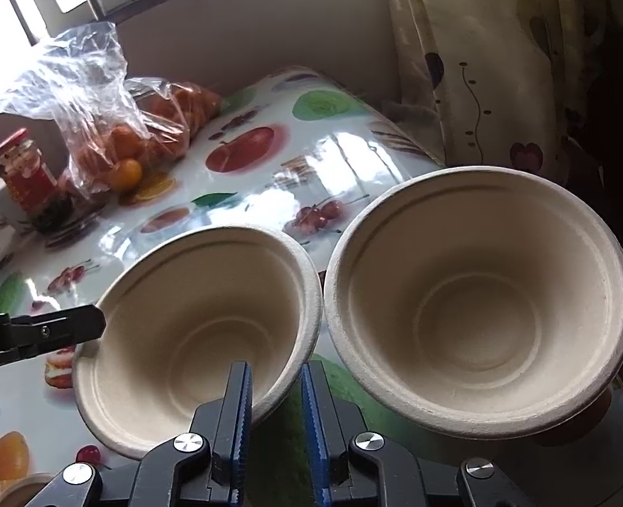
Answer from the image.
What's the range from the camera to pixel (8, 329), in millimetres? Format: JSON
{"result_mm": 93}
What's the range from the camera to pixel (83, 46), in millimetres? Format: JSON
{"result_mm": 357}
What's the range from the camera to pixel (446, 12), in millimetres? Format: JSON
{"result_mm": 322}
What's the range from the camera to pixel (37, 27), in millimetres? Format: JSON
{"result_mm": 435}
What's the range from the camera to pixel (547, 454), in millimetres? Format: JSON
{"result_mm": 114}
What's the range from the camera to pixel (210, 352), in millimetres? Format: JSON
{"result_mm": 193}
